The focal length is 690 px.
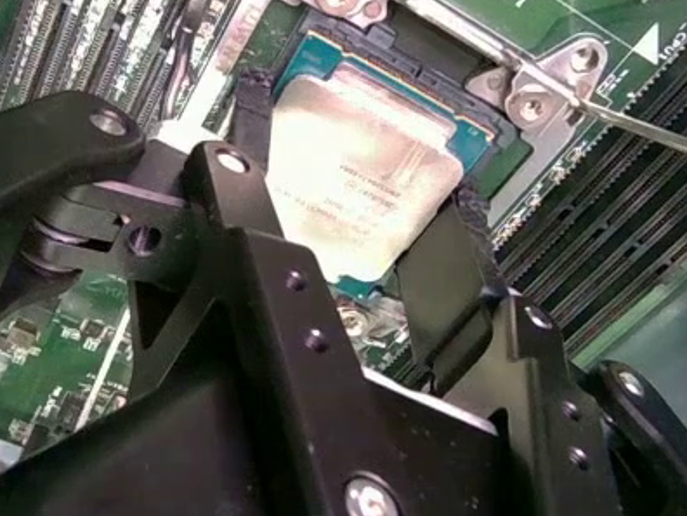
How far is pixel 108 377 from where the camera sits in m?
0.20

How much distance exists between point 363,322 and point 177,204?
0.09m

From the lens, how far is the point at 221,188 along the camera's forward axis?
9.9 cm

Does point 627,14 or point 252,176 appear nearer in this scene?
point 252,176

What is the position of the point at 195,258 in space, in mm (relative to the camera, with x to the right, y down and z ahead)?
(-23, 0, 108)

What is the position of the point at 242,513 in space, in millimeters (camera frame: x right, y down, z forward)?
(-9, 23, 64)

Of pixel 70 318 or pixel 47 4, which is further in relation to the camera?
pixel 70 318

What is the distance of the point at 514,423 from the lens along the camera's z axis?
9.4cm

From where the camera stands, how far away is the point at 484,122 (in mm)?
146

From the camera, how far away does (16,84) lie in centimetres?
13.8

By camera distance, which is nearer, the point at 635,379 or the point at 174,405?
the point at 174,405

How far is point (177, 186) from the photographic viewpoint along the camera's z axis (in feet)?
0.34

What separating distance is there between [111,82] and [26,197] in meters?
0.07

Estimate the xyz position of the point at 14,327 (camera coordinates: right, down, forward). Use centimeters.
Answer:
(-9.2, 1.9, 18.7)

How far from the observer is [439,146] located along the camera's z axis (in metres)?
0.14

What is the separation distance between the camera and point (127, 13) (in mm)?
131

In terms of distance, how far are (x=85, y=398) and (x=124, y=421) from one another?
152mm

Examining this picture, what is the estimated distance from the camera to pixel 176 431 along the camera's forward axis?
0.219 ft

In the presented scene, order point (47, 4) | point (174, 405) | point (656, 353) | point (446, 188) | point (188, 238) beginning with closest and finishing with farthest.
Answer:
1. point (174, 405)
2. point (188, 238)
3. point (47, 4)
4. point (446, 188)
5. point (656, 353)

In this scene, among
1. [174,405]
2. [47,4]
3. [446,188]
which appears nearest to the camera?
[174,405]

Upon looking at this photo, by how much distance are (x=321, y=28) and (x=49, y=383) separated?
13.5 cm

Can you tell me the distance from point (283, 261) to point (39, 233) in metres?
0.04

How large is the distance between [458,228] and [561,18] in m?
0.05
